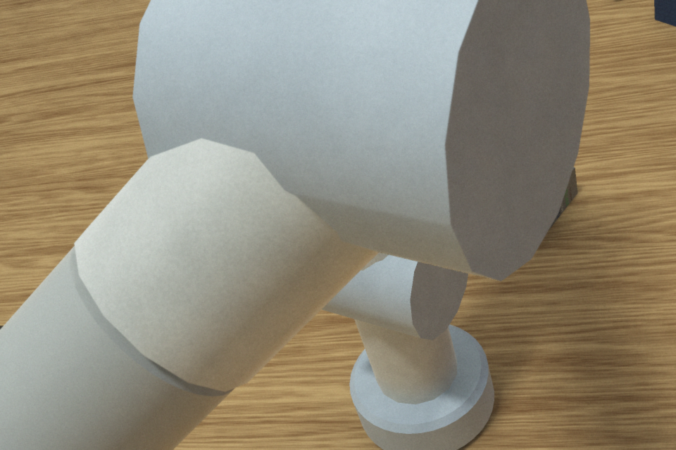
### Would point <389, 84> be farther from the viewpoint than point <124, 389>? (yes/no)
No.

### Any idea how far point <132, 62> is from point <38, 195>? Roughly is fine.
Around 245 mm.

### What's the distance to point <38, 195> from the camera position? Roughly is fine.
Around 915 mm.

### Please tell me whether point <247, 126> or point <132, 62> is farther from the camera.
Point <132, 62>.

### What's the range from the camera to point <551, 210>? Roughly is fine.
Around 199 mm.

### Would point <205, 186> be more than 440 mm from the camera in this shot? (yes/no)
No.

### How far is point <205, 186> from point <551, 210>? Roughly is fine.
Around 76 mm.

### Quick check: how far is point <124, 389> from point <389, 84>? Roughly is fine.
Around 90 mm.

